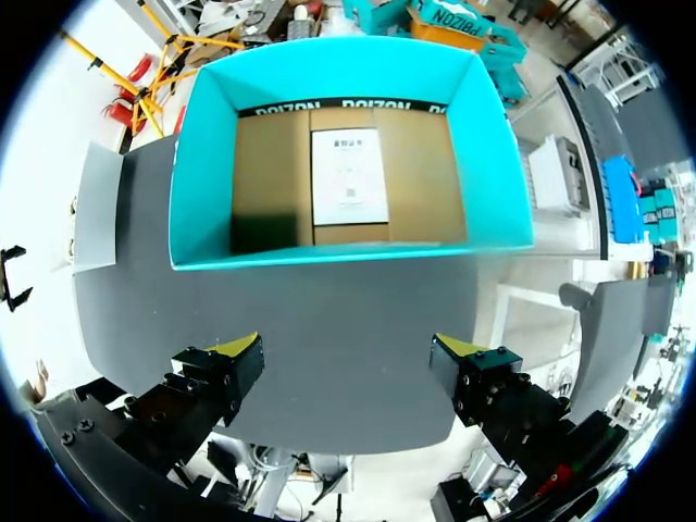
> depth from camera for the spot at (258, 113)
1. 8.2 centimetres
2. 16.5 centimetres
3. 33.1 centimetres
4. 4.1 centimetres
3. 33.1 centimetres
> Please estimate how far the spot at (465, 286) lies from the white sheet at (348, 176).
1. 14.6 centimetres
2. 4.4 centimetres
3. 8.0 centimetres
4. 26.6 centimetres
4. 26.6 centimetres
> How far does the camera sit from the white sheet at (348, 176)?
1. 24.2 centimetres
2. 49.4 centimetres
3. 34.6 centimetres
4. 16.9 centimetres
3. 34.6 centimetres
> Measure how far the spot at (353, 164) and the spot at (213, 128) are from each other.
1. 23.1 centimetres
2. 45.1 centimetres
1. 23.1 centimetres
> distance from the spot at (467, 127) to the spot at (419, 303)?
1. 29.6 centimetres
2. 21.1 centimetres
1. 29.6 centimetres
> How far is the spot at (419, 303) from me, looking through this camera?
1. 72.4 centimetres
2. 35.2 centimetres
2. 35.2 centimetres
